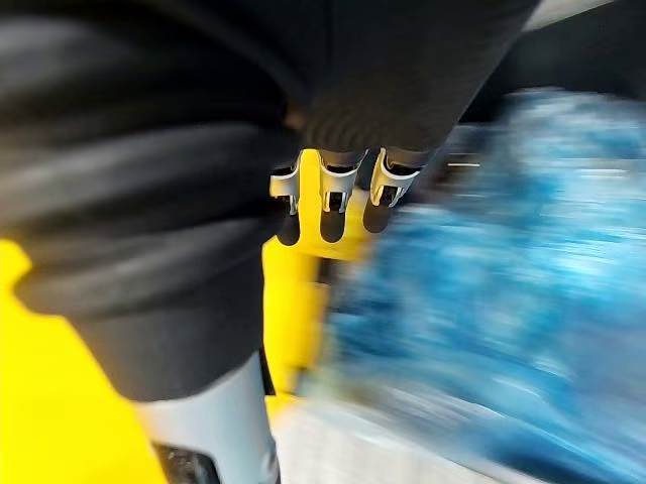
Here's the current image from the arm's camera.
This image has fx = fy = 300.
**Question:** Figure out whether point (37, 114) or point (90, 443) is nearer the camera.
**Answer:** point (37, 114)

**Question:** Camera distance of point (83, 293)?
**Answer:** 4.6 centimetres

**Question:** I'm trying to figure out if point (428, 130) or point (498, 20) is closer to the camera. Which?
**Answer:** point (498, 20)

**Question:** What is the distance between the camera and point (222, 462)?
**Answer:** 6.2 centimetres

